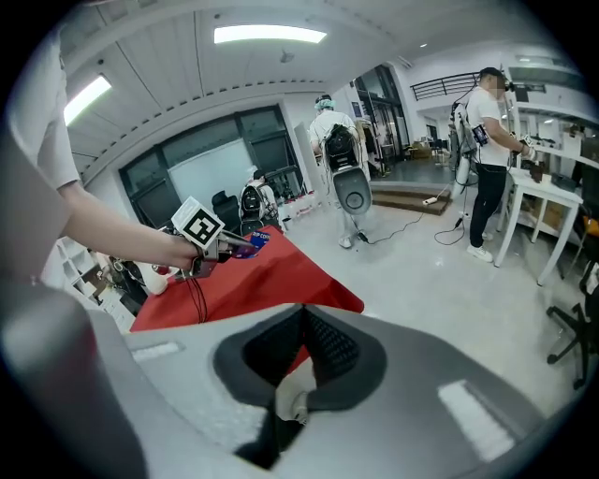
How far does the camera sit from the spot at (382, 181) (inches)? ~115.0 inches
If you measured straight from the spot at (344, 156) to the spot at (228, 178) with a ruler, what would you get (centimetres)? ~231.6 centimetres
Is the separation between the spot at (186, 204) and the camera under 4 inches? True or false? false
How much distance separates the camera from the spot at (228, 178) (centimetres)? ~252.6 centimetres
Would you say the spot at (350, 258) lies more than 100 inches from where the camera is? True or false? false
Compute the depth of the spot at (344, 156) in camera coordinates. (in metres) ~1.222 metres
